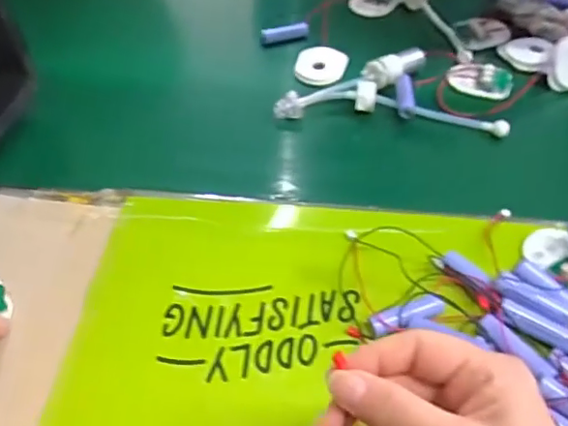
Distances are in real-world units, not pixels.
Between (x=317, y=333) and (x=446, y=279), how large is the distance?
95mm

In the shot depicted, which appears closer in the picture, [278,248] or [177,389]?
[177,389]

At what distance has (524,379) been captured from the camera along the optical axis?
0.776 feet

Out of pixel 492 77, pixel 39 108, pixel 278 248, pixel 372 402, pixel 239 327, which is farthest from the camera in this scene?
pixel 39 108

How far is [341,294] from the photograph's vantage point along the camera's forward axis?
0.390 metres

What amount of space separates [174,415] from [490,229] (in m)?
0.255

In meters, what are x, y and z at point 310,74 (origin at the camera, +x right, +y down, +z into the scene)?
(0.027, -0.143, 0.584)

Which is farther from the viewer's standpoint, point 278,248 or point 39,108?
point 39,108

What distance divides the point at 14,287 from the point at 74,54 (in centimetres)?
42.2

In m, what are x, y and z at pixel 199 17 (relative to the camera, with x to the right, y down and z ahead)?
(-0.116, -0.267, 0.775)

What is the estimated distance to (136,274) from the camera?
0.396 meters

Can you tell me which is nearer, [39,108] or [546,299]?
[546,299]

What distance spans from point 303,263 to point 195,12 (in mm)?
500

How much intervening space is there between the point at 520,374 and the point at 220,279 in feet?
0.708

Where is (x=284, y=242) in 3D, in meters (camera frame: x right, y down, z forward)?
(0.000, 0.022, 0.420)

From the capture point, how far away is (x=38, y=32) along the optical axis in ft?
2.306

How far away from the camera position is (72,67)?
2.342 feet

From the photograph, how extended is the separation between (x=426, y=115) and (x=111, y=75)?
0.424 m

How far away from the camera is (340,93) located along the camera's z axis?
1.763 feet

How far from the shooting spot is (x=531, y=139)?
0.596 meters

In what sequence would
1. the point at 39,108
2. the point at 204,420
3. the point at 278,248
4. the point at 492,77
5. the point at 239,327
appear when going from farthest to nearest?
the point at 39,108
the point at 492,77
the point at 278,248
the point at 239,327
the point at 204,420

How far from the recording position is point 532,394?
0.233 meters

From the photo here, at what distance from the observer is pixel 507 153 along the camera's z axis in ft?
2.021
